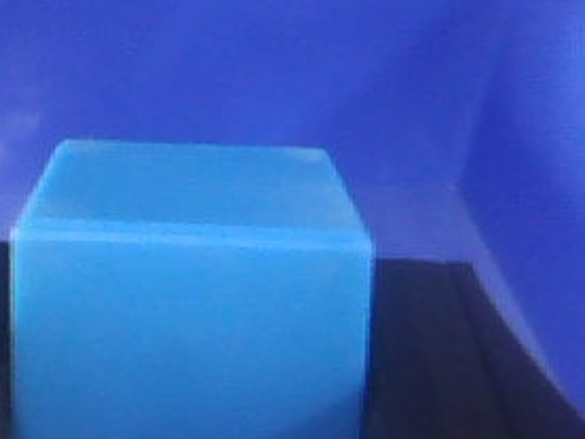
As for the blue block at pixel (189, 332) and point (510, 138), the farther away is point (510, 138).
Straight-line distance, point (510, 138) to the blue block at pixel (189, 332): 0.467 meters.
A string stretched from point (526, 20) to point (195, 30) would measure 0.165 meters.
Along the camera's viewing axis, point (524, 172) is 0.539 meters out.
The distance between the lens and point (195, 30) is 0.540 meters.
Measured point to point, point (254, 319) and point (569, 210) are 0.410 meters apart.
